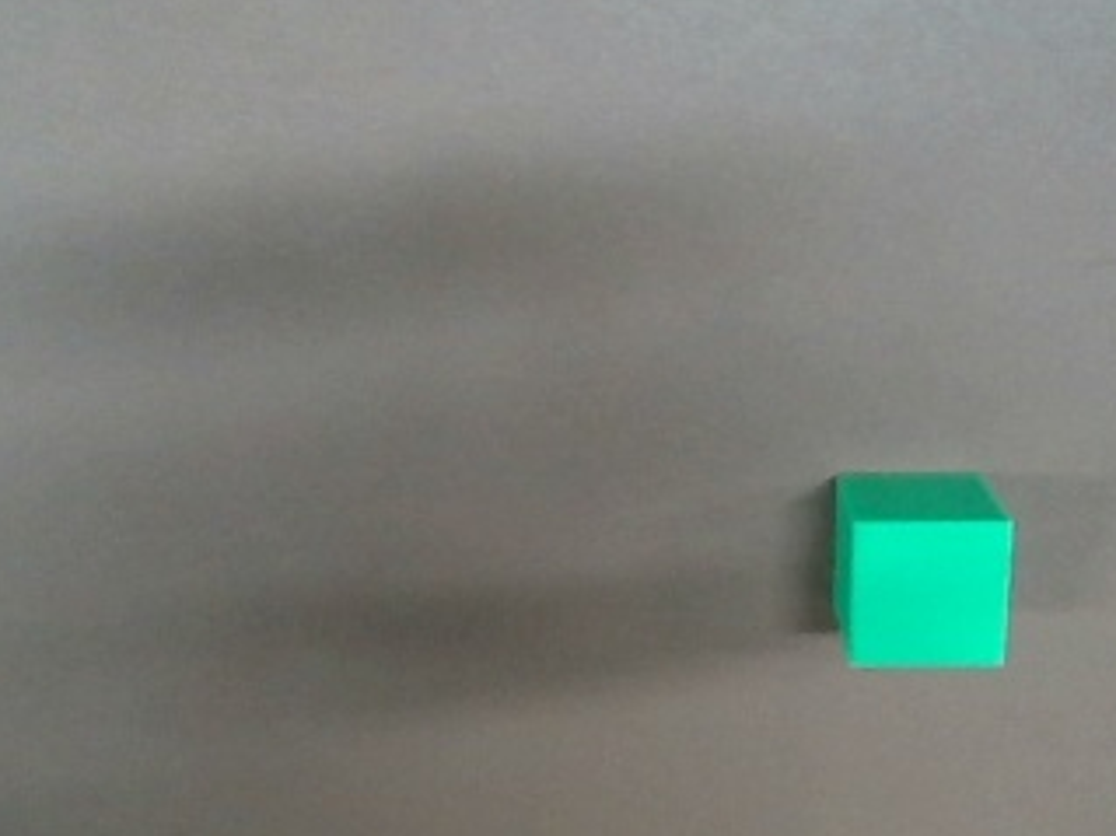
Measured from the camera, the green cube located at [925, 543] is 295 millimetres away.
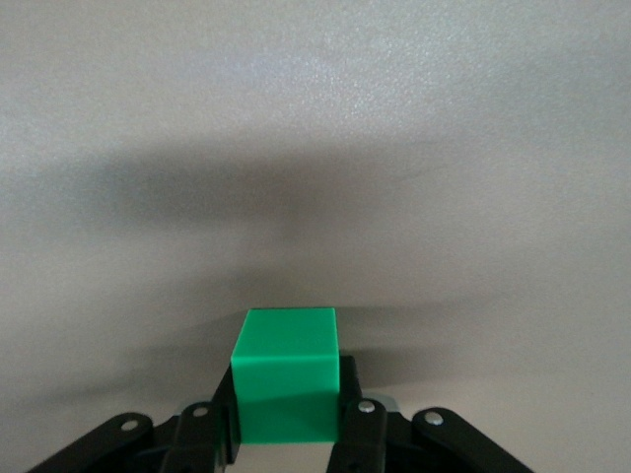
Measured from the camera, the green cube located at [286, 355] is 123 millimetres away.
